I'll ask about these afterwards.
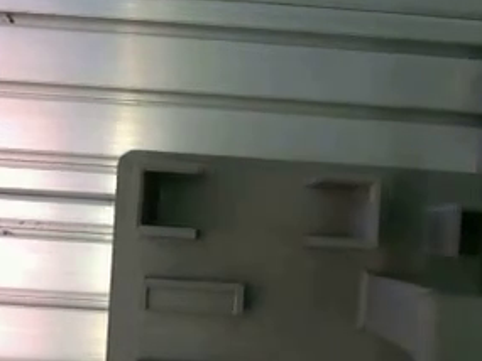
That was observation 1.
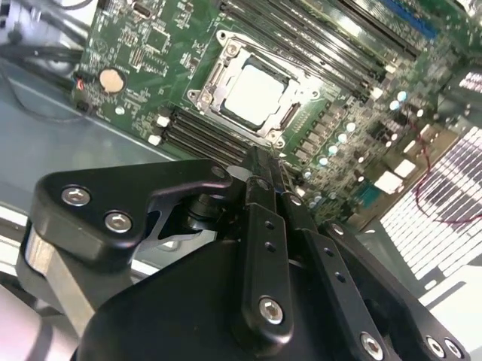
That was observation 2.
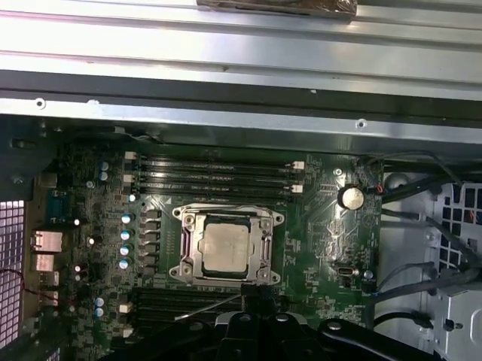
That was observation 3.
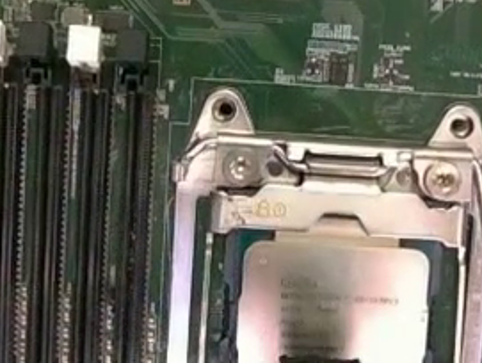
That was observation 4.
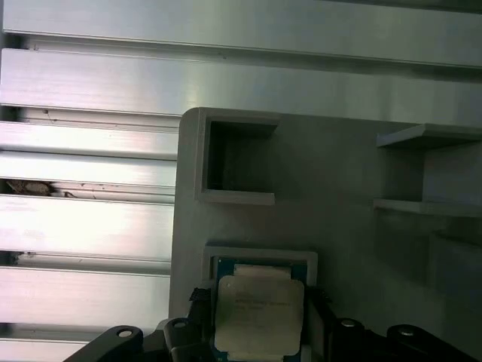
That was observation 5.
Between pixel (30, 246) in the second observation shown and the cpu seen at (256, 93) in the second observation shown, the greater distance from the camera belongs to the cpu seen at (256, 93) in the second observation shown.
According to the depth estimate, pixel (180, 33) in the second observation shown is twenty-four centimetres from the camera.
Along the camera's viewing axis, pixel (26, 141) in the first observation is thirty-eight centimetres out.
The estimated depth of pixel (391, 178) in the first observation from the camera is thirty-eight centimetres.
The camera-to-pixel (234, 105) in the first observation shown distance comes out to thirty-nine centimetres.
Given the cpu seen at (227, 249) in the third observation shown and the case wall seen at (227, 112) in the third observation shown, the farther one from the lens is the cpu.
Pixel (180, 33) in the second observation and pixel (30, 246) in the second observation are twenty-two centimetres apart.
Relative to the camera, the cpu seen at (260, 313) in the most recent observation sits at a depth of fourteen centimetres.
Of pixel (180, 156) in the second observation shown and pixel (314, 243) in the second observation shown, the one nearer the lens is pixel (314, 243) in the second observation shown.
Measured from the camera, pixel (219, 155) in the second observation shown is thirty centimetres away.
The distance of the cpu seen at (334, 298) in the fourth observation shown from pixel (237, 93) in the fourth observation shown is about five centimetres.
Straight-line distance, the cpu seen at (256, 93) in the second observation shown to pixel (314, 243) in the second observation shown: nineteen centimetres.
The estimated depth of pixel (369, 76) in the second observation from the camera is twenty-six centimetres.
